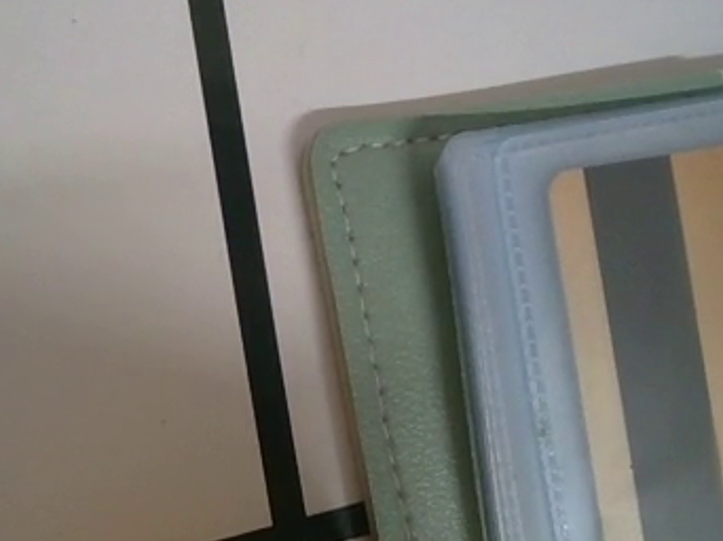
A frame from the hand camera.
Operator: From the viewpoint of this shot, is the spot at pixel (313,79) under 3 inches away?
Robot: No.
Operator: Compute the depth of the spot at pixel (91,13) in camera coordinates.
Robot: Close to 8.6 centimeters.
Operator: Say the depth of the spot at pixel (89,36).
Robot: Depth: 8.6 centimeters.
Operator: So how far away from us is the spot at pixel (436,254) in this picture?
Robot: The spot at pixel (436,254) sits about 10.1 centimeters away.
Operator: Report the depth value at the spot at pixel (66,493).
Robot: 8.4 centimeters from the camera.
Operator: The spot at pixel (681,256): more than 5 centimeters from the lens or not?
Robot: Yes.
